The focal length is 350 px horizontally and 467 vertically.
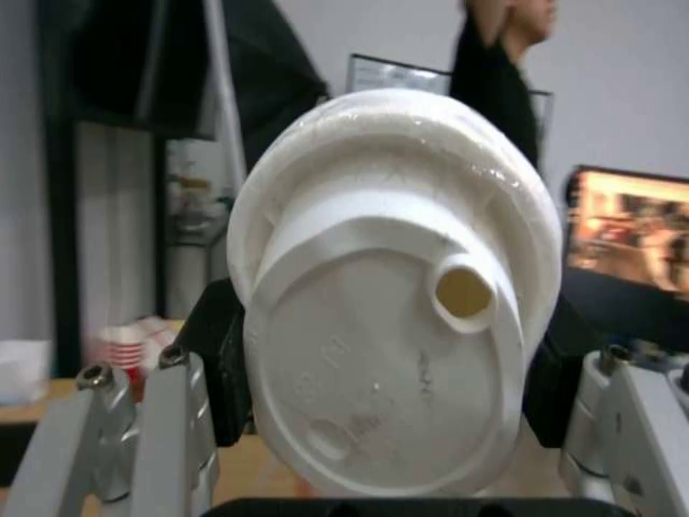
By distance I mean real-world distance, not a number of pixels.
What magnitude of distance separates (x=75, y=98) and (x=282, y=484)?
2.078 feet

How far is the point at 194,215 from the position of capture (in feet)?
5.353

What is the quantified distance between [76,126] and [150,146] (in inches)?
17.79

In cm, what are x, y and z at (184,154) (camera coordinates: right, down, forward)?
(-104.6, -51.2, 226.7)

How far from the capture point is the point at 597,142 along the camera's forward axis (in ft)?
8.820

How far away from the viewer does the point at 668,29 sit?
257.1 cm

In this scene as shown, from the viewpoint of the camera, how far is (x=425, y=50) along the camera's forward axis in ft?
8.089

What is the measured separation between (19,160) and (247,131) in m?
0.528

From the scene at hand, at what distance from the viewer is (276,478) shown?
56.3cm

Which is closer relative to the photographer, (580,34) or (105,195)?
(105,195)

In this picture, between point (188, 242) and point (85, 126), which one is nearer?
point (85, 126)

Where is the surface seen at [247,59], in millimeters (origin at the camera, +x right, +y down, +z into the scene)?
(-287, -438, 1017)

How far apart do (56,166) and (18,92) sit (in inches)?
4.68

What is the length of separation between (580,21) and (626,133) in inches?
30.00

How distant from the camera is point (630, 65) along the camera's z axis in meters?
2.600

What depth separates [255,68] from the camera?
40.82 inches

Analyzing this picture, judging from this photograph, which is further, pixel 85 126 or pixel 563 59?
pixel 563 59

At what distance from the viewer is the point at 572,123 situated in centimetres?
264.8

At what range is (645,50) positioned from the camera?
258.7 centimetres

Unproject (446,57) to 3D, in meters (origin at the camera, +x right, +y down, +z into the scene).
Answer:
(0.724, -1.085, 2.490)

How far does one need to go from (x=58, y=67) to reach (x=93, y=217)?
28.8 centimetres

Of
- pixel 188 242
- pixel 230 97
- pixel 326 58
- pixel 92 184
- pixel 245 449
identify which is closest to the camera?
pixel 245 449

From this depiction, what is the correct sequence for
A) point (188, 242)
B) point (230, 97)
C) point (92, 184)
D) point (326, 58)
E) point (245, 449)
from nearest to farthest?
point (245, 449)
point (92, 184)
point (230, 97)
point (188, 242)
point (326, 58)
